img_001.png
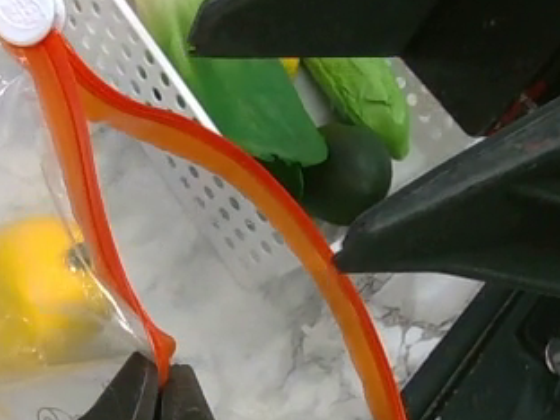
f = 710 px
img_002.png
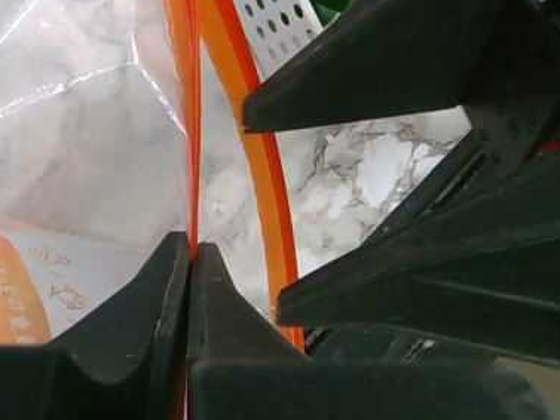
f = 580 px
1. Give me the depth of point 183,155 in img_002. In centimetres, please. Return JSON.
{"estimate_cm": 35.2}
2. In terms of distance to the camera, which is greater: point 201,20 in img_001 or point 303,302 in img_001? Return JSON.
{"estimate": "point 303,302 in img_001"}
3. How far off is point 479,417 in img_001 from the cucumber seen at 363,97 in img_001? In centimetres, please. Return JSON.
{"estimate_cm": 22.5}
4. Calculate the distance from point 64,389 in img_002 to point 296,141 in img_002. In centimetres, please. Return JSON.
{"estimate_cm": 35.9}
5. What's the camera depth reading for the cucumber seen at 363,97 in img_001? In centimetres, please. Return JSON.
{"estimate_cm": 45.5}
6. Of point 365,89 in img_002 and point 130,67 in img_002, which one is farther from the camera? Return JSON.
{"estimate": "point 130,67 in img_002"}
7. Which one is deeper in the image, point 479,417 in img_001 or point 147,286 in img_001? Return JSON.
{"estimate": "point 479,417 in img_001"}
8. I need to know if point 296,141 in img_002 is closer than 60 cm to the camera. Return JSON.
{"estimate": true}
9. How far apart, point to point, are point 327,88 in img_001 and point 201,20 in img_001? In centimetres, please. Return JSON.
{"estimate_cm": 31.3}
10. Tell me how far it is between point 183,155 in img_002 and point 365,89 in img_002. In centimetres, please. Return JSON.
{"estimate_cm": 18.3}
